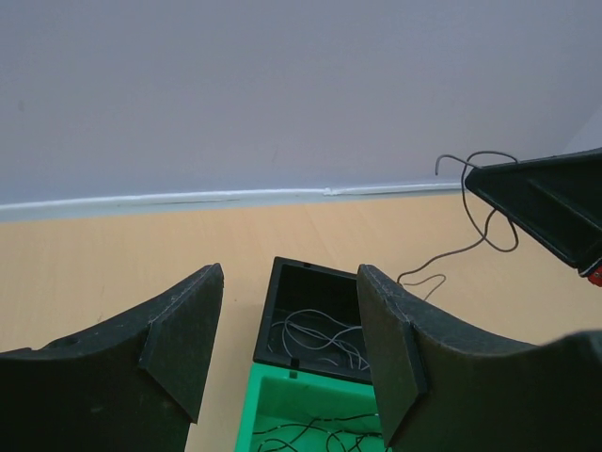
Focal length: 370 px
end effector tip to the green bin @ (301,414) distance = 0.232 m
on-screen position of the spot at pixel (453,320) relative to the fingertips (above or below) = below
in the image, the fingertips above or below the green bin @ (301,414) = above
